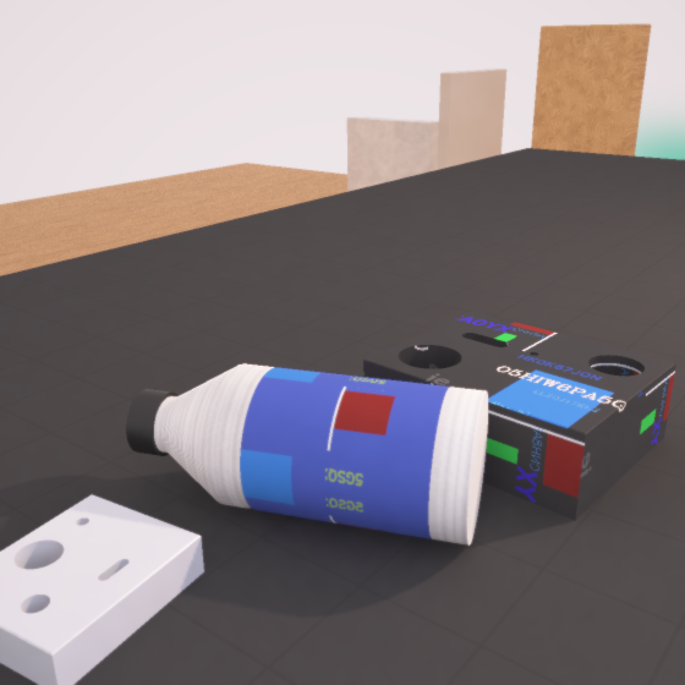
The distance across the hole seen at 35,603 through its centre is 1.0 cm.
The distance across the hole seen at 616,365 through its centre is 2.7 cm.
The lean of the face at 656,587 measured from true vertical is 90°.
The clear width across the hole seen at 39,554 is 1.8 cm.
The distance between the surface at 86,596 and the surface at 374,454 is 11.6 cm.
